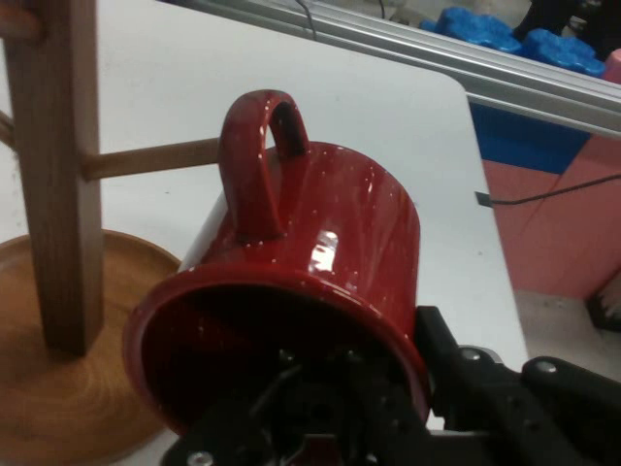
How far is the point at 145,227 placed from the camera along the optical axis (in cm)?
41.5

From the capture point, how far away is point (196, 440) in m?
0.112

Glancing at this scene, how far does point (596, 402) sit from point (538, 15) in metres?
1.096

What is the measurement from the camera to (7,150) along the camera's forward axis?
436 millimetres

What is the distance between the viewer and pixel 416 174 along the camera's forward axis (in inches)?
21.07

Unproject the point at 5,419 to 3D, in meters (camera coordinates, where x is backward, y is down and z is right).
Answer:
(-0.291, 0.092, -0.150)

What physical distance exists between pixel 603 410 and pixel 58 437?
0.257 metres

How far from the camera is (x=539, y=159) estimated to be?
3.510ft

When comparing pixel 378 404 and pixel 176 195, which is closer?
pixel 378 404

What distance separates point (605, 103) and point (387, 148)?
551mm

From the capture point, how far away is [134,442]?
0.297m

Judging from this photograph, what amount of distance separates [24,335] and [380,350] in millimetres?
248

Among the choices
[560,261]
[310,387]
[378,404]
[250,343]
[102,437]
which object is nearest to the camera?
[378,404]

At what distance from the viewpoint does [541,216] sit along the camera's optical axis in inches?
46.18

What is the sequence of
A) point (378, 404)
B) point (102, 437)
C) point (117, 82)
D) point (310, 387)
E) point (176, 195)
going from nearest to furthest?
point (378, 404) < point (310, 387) < point (102, 437) < point (176, 195) < point (117, 82)

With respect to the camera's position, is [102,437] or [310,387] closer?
[310,387]

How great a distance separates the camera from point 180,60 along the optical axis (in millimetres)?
574

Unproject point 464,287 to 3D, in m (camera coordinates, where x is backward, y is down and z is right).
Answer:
(-0.447, 0.042, 0.116)

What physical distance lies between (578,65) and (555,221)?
334 mm

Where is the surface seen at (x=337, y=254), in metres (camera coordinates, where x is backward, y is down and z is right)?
(-0.144, 0.006, 0.006)

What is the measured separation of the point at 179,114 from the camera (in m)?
0.516

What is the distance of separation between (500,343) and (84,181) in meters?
0.305
